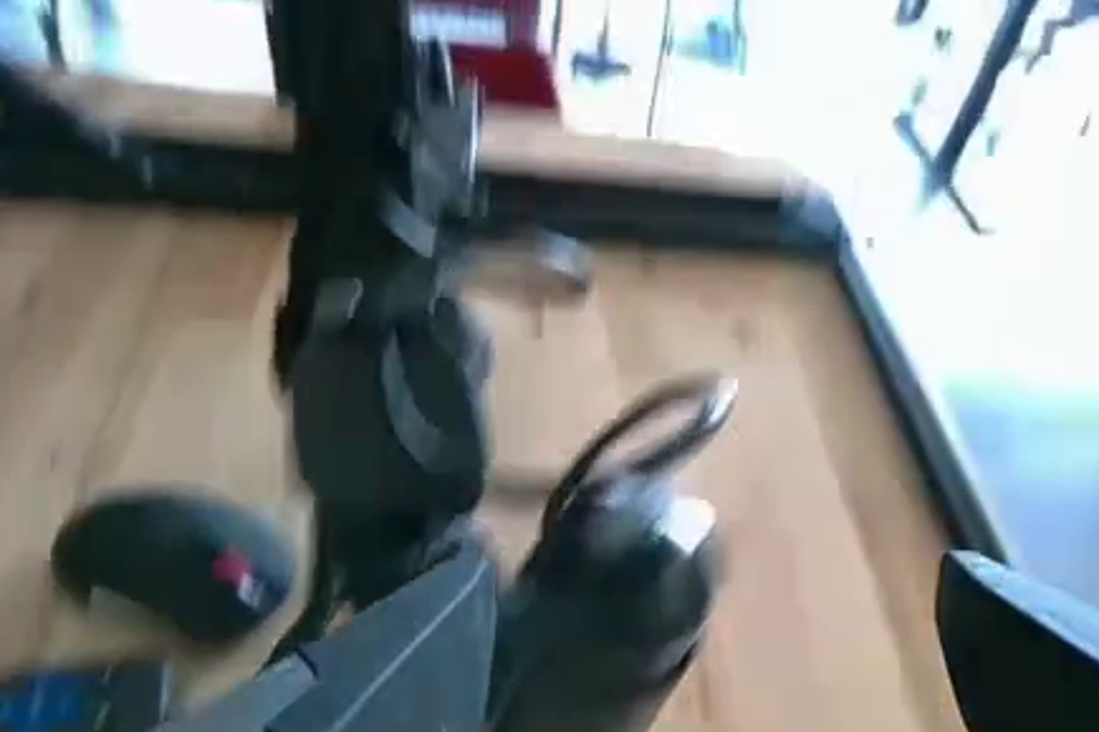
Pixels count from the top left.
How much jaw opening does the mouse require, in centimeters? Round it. I'd estimate 6 cm.
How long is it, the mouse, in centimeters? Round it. Maybe 11 cm.
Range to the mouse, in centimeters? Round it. It's roughly 36 cm from the lens.
